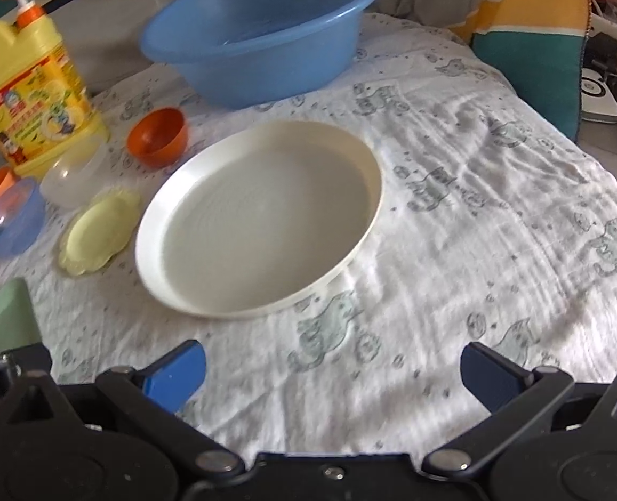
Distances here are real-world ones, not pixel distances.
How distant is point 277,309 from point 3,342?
0.887ft

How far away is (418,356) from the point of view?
19.5 cm

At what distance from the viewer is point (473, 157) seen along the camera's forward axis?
27.8cm

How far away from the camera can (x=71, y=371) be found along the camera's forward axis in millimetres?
245

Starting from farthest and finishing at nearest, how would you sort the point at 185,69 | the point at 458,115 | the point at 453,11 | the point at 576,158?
the point at 453,11, the point at 185,69, the point at 458,115, the point at 576,158

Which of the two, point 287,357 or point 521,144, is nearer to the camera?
point 287,357

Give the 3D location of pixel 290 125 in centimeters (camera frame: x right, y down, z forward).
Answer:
(-1.6, -10.7, 32.8)

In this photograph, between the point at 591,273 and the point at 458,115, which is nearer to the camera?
the point at 591,273

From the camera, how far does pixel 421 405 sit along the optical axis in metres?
0.178

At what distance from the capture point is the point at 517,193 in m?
0.246

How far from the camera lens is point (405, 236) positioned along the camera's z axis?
0.245 m

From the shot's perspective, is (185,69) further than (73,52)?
No

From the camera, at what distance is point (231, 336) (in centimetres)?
23.1

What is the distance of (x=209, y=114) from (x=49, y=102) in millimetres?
202

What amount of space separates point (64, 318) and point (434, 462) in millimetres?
316

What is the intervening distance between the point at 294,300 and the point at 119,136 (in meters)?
0.349

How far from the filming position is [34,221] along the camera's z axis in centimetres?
34.7

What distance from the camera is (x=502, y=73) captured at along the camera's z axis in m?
0.397

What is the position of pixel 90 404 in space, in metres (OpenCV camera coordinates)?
(-0.051, 0.036, 0.077)

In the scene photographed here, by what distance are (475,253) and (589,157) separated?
15.2 centimetres

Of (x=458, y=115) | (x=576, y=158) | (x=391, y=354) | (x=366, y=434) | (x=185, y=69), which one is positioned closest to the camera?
(x=366, y=434)

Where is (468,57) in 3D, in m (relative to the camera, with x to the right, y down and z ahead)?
(0.178, -0.219, 0.383)

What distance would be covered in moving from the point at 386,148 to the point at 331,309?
0.149 m
